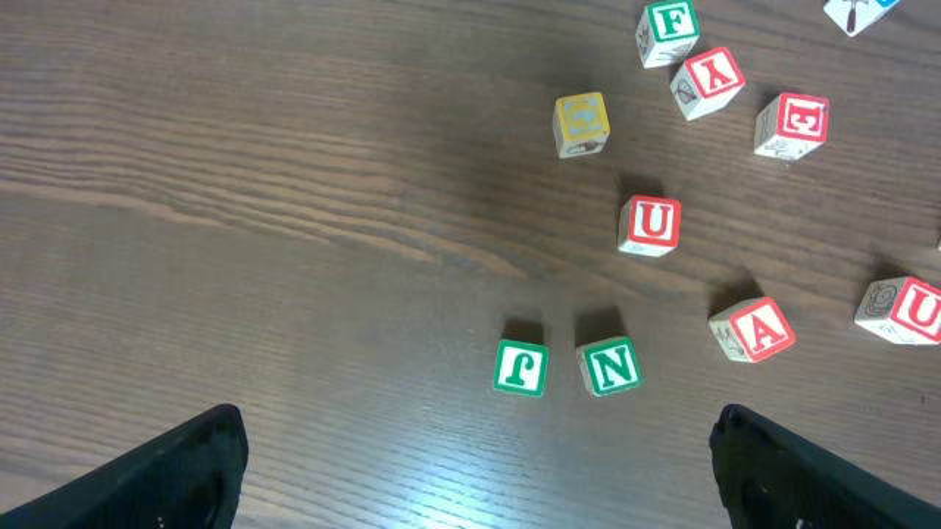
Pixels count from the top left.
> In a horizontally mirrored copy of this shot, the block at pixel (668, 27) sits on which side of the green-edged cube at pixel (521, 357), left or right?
left
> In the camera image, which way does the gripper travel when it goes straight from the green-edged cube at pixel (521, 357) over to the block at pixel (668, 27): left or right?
right
